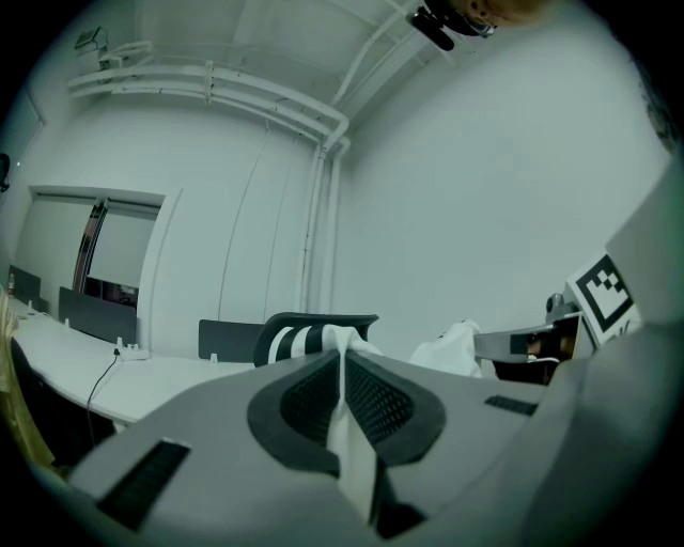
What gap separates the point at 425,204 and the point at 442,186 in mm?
151

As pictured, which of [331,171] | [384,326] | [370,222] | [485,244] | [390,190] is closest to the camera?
[485,244]

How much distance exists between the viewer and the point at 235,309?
0.93 meters

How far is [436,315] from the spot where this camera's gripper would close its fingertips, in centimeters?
82.0

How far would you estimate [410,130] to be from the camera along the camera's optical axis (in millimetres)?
1025

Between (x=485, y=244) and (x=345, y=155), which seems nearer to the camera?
(x=485, y=244)

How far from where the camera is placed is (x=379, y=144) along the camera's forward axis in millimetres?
1351

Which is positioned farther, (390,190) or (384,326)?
(390,190)

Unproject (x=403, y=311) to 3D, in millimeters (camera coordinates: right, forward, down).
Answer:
(368, 933, 242)

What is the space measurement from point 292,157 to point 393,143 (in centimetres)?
95.1

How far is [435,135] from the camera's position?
0.84 m

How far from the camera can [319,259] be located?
1.34m

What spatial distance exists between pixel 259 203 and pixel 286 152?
0.66 meters

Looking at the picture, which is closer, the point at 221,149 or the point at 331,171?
the point at 221,149

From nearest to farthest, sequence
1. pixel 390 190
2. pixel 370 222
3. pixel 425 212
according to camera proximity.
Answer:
pixel 425 212 < pixel 390 190 < pixel 370 222

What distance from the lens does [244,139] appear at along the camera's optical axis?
1061mm

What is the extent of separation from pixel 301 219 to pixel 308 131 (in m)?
1.01

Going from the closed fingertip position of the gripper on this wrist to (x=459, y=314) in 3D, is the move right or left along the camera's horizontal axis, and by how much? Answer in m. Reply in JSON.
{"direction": "right", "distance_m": 0.543}

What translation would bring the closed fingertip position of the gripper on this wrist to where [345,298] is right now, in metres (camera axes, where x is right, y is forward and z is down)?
(0.016, 1.294, 0.182)

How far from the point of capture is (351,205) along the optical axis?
1.62m

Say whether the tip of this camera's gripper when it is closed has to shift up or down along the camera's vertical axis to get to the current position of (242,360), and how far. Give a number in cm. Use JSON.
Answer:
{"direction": "down", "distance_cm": 47.4}

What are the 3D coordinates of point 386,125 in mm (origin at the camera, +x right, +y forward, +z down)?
(448, 1296, -1518)

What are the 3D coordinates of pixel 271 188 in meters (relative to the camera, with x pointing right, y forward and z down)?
(-0.584, 1.178, -0.688)

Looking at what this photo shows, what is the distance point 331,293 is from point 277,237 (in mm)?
625

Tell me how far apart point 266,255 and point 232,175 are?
28.06 inches

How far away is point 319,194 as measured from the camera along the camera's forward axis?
4.534ft

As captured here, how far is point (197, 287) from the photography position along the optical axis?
810 mm
